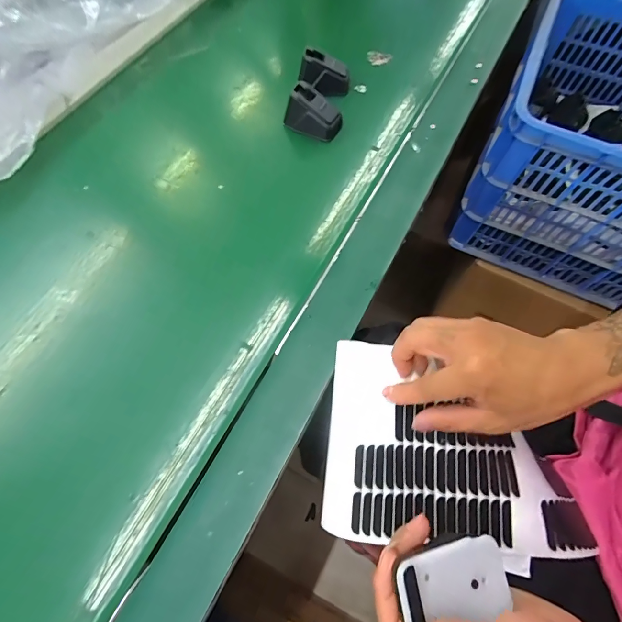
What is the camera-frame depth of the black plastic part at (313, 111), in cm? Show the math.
Edge pixels: (289, 97), (340, 129)
Physical size across the line of sight ≈ 7.4 cm
Size in pixels = sqrt((340 - 289)^2 + (129 - 97)^2) = 60 px
Focal length ≈ 340 px
Distance from the camera = focal length * physical size / size in pixels = 340 * 7.4 / 60 = 41.9 cm
